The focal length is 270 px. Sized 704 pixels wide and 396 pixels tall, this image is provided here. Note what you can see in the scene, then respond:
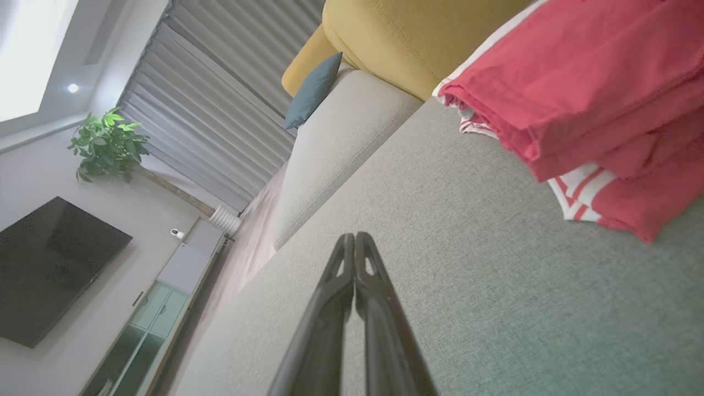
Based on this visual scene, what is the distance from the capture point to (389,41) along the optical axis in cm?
51.5

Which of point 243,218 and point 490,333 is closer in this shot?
point 490,333

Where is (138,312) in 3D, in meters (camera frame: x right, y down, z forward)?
(-1.643, 0.714, 2.037)

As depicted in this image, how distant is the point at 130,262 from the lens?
8.486 feet

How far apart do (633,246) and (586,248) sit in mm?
20

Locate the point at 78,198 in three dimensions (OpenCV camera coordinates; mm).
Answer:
(-2709, -210, 2573)

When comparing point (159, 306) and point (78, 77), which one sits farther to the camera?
point (78, 77)

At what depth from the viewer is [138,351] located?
195.7 cm

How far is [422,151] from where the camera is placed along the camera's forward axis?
0.314 m

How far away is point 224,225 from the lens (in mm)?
3458

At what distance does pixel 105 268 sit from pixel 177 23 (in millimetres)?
2806

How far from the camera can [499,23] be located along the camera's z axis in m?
0.462

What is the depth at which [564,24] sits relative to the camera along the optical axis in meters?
0.139

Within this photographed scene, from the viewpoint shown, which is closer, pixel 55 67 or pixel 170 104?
pixel 55 67

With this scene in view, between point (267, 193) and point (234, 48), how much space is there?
1.787 meters

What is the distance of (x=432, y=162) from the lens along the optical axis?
0.928 ft

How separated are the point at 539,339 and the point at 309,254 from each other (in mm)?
294
